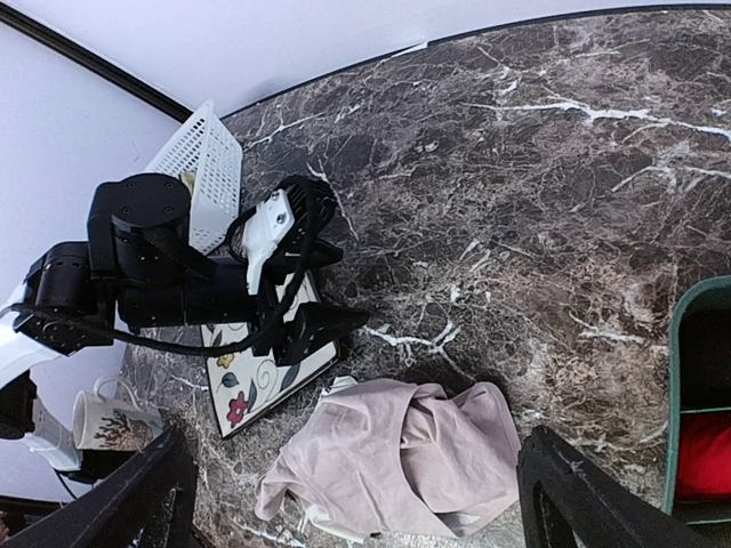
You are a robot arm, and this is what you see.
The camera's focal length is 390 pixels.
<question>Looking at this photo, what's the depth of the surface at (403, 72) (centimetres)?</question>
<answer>45.9</answer>
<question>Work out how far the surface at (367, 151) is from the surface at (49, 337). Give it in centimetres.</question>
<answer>38.4</answer>
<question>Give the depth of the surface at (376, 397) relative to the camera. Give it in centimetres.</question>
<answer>26.4</answer>
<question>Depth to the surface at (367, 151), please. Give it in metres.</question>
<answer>0.452</answer>
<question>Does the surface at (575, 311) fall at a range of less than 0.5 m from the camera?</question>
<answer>Yes.</answer>
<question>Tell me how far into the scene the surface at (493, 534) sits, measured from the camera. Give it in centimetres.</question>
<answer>23.4</answer>
